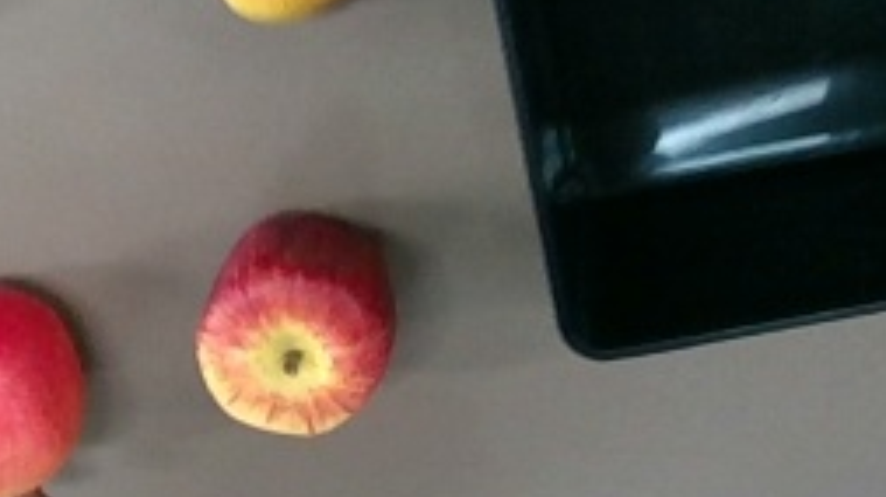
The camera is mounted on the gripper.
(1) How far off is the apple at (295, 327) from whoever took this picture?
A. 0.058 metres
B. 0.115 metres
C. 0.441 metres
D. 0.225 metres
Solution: C
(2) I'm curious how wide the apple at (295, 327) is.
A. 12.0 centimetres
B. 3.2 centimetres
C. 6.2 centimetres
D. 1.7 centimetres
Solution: C
